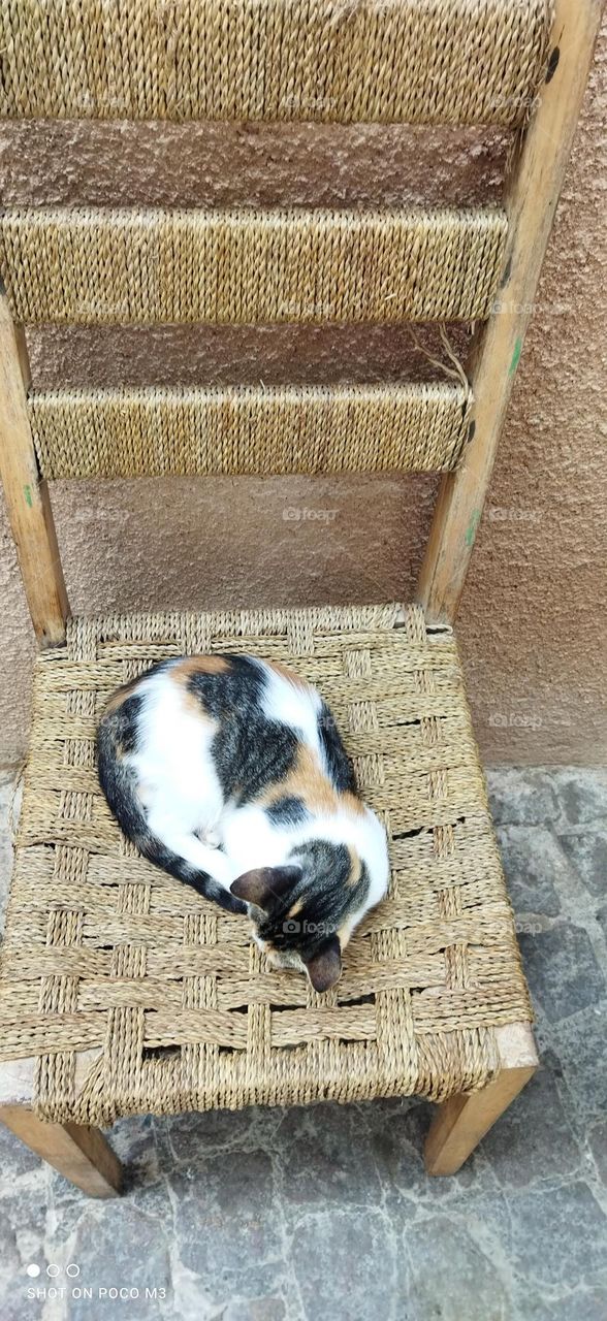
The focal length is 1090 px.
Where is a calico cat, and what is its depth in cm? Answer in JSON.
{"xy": [248, 802], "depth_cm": 82.9}
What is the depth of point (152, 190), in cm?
78.8
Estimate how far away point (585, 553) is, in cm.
108.2
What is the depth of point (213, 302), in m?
0.739
